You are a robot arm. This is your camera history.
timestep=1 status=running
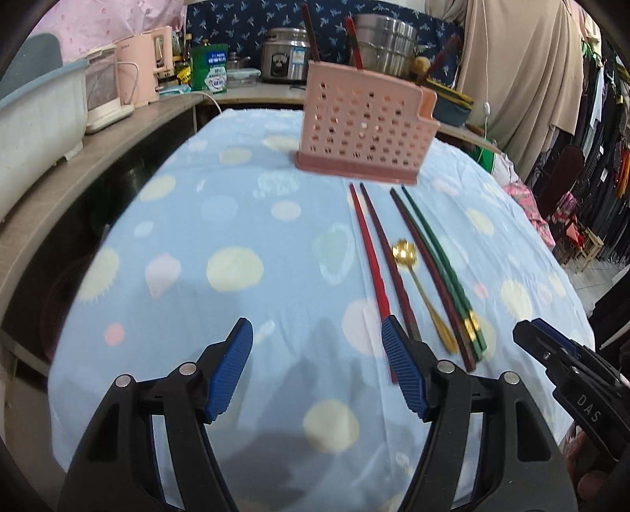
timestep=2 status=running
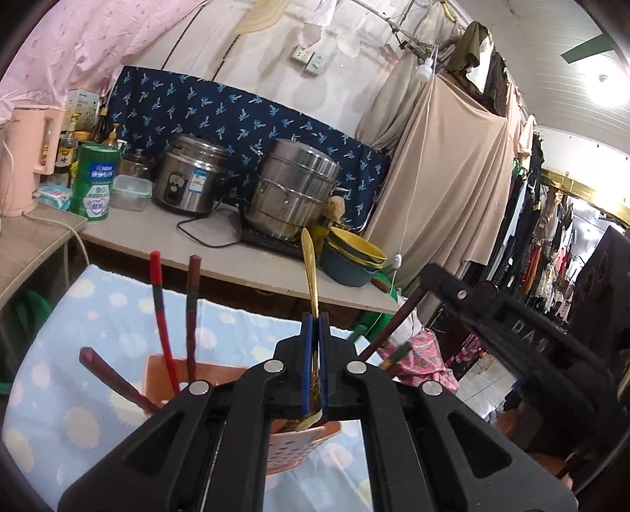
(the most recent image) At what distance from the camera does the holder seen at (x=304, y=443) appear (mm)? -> It's about 163 mm away.
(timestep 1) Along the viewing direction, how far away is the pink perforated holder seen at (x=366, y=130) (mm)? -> I'd say 266 mm.
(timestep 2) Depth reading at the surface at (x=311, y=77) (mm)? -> About 982 mm.
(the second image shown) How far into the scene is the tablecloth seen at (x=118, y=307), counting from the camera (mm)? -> Roughly 294 mm.
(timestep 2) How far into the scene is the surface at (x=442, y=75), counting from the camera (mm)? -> That's 943 mm.
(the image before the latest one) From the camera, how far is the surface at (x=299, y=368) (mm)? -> Its depth is about 142 mm.
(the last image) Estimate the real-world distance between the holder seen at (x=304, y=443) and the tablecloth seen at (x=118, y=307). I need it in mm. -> About 349 mm, straight-line.
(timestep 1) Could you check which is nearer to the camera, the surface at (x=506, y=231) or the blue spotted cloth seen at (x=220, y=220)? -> It's the blue spotted cloth seen at (x=220, y=220).
